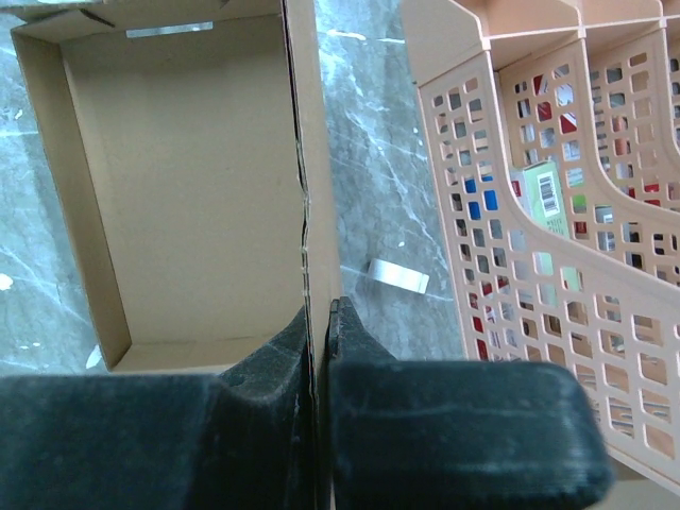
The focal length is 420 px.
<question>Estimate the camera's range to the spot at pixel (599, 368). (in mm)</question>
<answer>235</answer>
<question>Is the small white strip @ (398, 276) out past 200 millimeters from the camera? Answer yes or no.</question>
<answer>Yes.</answer>
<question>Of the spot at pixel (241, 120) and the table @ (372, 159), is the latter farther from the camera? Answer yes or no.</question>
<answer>Yes.</answer>
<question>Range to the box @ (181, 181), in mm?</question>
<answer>250</answer>
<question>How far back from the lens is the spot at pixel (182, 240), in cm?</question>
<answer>25.9</answer>
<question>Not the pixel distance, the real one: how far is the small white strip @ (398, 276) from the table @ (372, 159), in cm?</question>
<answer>9.5</answer>
